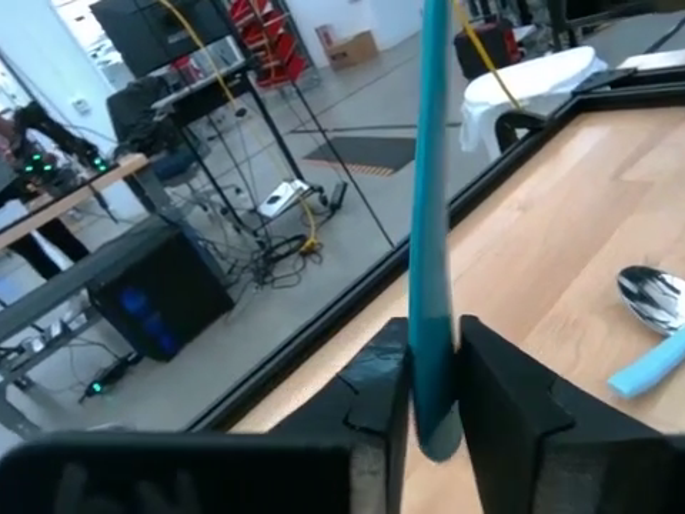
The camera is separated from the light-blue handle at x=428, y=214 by 0.085 m.
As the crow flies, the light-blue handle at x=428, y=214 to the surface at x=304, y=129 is 4.746 m.
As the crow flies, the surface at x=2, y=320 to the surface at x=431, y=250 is 2.615 m.
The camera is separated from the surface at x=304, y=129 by 4.646 m.
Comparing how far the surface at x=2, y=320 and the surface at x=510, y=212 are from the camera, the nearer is the surface at x=510, y=212.
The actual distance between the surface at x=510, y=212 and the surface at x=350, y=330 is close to 0.205 m.
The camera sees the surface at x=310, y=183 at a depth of 3.259 m.
